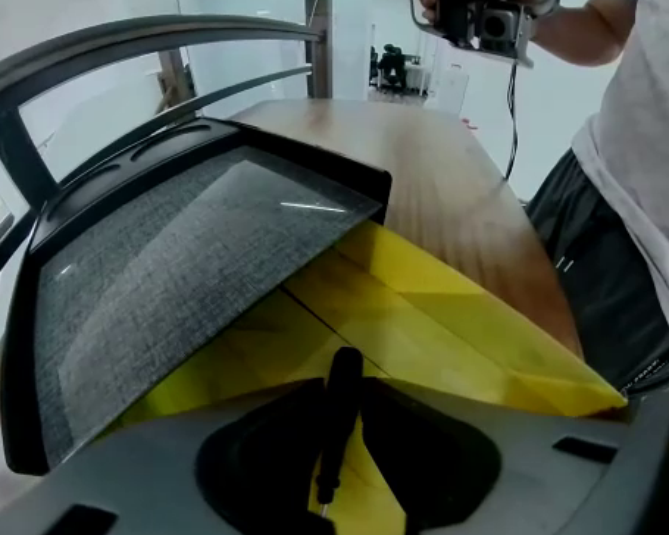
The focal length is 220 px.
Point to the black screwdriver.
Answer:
(343,381)

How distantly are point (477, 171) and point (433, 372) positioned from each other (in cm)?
29.4

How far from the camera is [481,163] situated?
0.945 feet

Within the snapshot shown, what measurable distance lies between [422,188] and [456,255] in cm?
10.2

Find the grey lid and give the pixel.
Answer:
[165,281]

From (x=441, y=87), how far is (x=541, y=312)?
9.534 feet

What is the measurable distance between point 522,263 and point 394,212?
0.13 metres

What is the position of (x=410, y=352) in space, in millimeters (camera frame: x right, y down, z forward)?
(44, 48, 118)

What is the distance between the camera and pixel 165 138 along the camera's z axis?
16.1cm

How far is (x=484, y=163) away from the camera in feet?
0.95

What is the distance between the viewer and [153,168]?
4.81 inches

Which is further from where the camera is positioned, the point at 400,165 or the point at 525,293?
the point at 400,165

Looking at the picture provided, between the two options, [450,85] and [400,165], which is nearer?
[400,165]

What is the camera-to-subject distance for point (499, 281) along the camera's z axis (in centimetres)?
15.0

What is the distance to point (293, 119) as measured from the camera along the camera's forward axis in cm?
41.6

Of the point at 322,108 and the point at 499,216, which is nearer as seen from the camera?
the point at 499,216

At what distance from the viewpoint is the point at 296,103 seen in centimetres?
52.7

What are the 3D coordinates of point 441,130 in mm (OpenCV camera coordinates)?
(215, -281, 383)

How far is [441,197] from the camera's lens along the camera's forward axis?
0.731 ft
